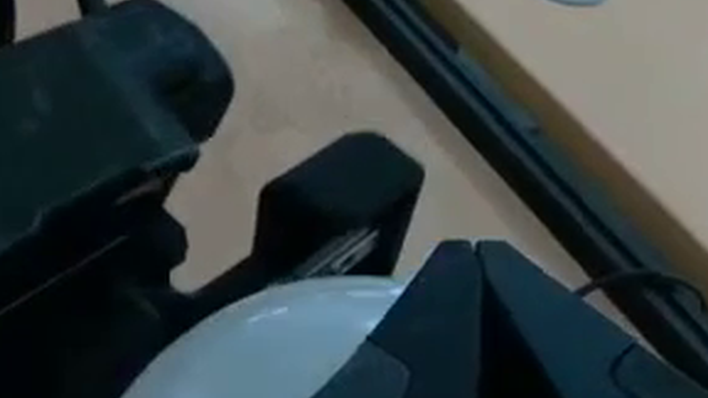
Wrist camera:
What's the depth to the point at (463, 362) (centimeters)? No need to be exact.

~7 cm

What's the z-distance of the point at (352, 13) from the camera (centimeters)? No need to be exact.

~49 cm

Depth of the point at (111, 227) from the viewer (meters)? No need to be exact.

~0.15 m

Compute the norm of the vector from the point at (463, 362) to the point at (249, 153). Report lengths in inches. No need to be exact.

~13 in

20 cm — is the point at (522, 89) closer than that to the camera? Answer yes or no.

No

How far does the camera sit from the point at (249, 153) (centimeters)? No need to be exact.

~40 cm

